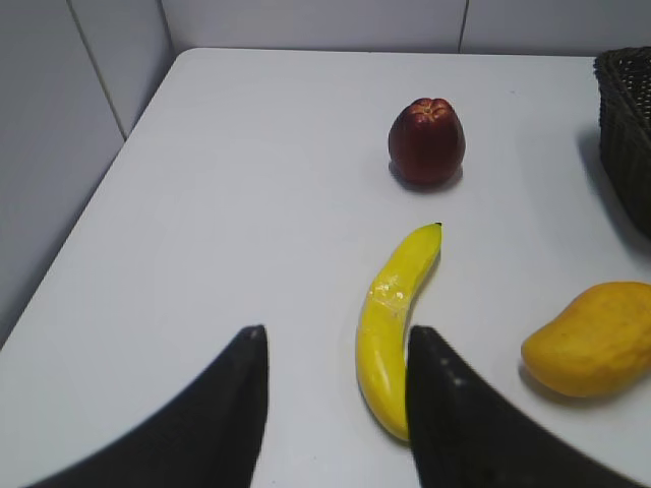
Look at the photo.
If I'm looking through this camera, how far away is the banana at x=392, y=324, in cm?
About 37.5 cm.
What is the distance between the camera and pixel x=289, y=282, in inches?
It's roughly 16.7 in from the lens.
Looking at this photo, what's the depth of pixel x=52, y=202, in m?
Roughly 0.452 m.
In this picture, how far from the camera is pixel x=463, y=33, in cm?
The depth is 68.3 cm.
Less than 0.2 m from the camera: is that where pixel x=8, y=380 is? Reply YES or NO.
NO
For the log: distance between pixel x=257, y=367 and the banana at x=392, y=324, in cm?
Approximately 28.1 cm.
